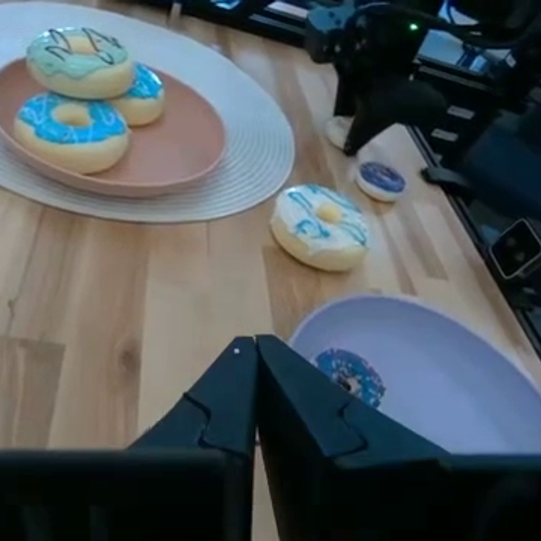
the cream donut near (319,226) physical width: 7.5cm
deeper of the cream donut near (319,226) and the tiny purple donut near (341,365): the cream donut
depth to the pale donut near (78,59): 36.3cm
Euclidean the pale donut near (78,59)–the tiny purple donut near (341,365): 28.9cm
